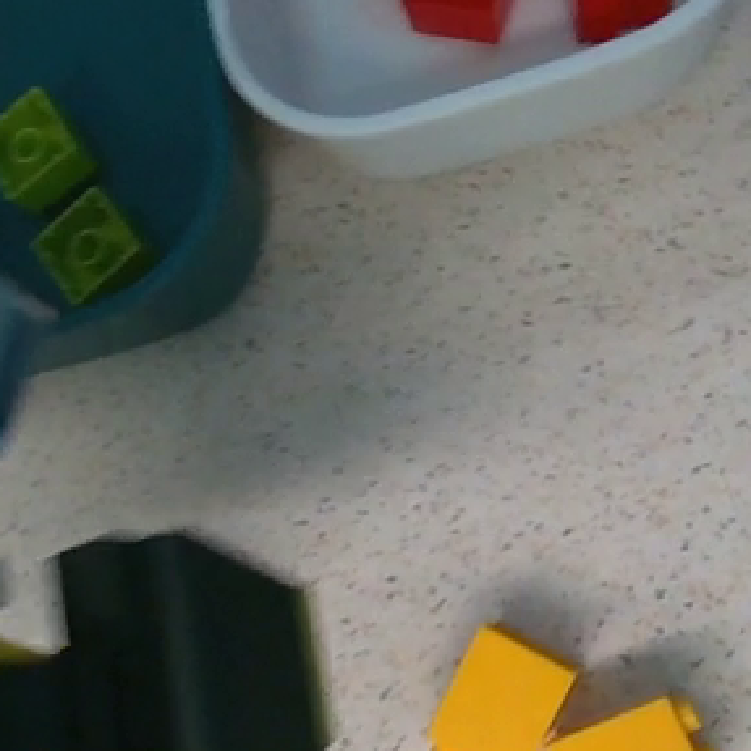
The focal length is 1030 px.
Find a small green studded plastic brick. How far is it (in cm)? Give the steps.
Position in the image: (30, 150)
Opposite edges: (4, 115), (64, 198)
Size in the image = √((64 - 4)² + (198 - 115)²) = 102 px
Real size ≈ 3.9 cm
Distance = focal length × real size / size in the image = 1030 × 3.9 / 102 = 39.4 cm
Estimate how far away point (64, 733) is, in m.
0.179
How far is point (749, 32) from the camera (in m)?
0.331
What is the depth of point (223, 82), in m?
0.311
